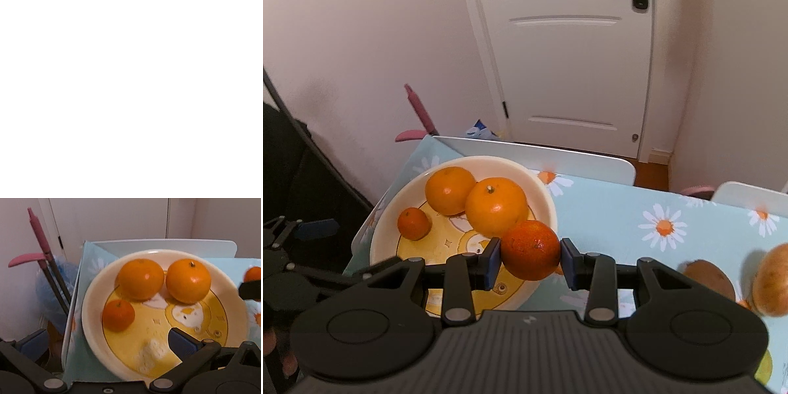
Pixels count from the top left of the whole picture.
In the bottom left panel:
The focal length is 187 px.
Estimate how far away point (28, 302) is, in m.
0.95
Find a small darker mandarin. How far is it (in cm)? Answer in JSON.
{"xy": [118, 315], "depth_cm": 20.0}
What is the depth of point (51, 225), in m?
1.19
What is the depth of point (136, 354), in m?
0.19
